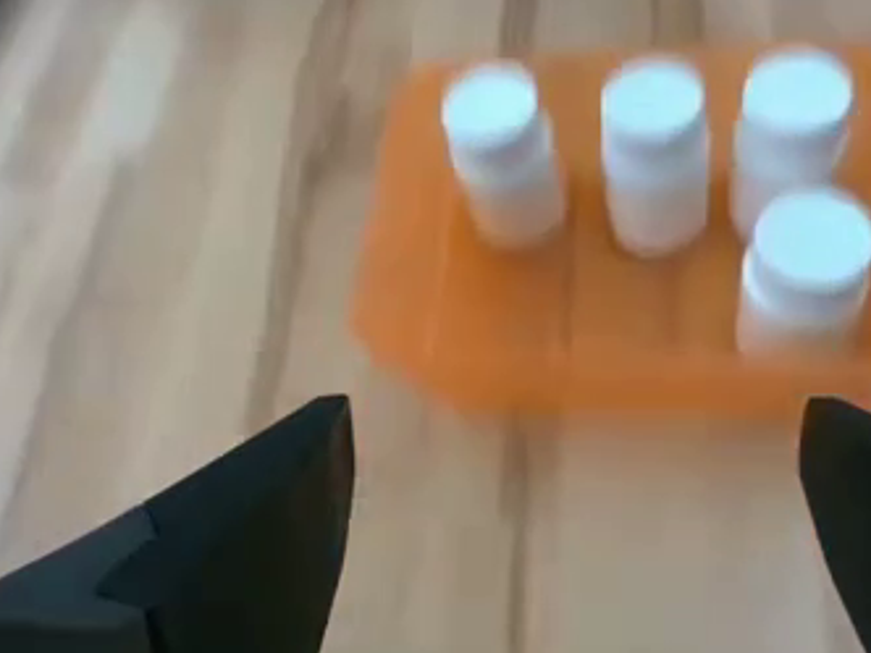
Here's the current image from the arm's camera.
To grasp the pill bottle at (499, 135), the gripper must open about 0.04 metres.
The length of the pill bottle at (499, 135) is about 0.08 metres.
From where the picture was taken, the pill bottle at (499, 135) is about 0.33 metres away.
